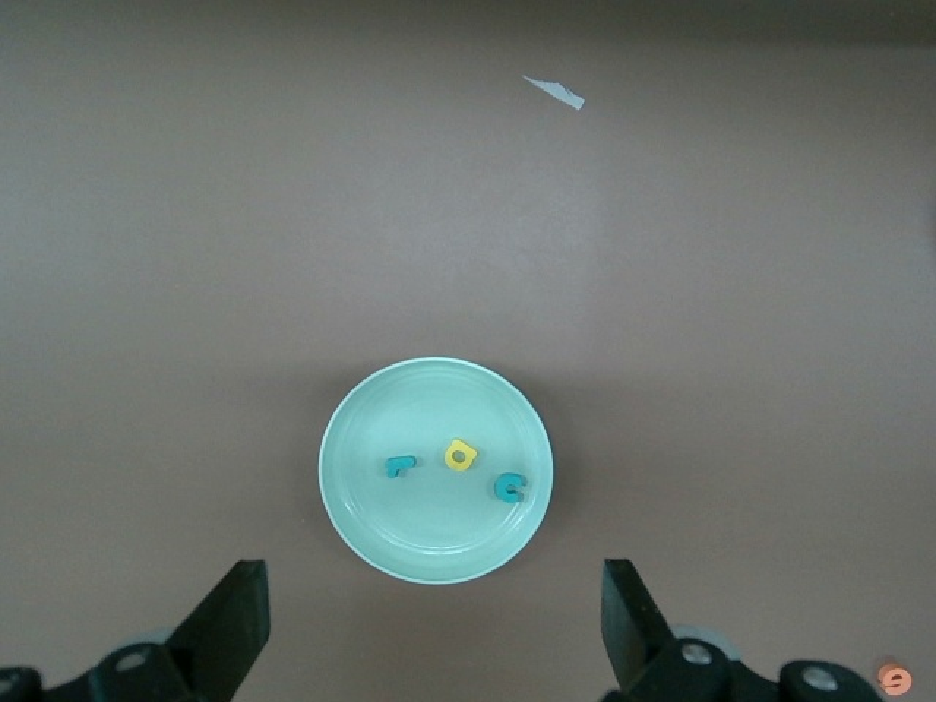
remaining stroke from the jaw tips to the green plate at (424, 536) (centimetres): 33
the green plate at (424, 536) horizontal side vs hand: left
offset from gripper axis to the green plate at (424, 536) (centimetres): left: 3, then down: 13
